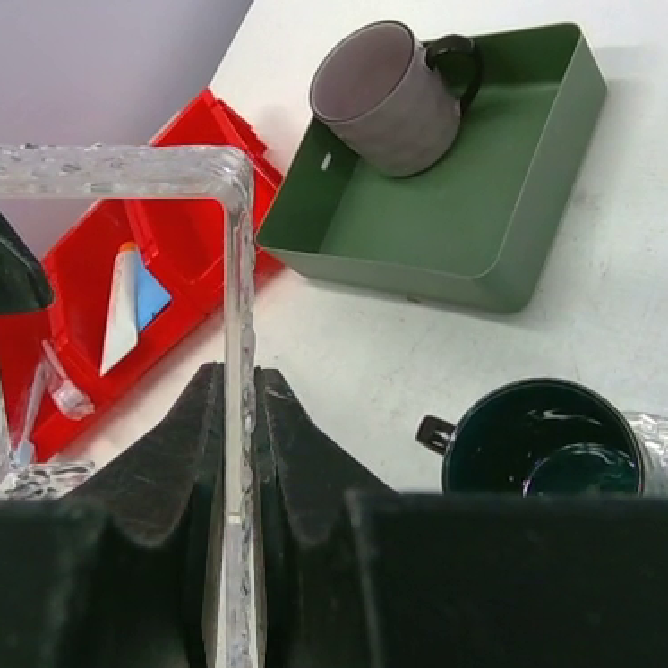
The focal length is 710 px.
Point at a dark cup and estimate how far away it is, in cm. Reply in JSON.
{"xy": [539, 436], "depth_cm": 36.9}
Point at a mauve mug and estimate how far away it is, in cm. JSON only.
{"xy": [402, 95], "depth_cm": 48.4}
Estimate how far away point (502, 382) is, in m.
0.433
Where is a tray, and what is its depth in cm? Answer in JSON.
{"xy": [461, 233], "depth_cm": 49.8}
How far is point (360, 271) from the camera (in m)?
0.493
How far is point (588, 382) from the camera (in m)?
0.400
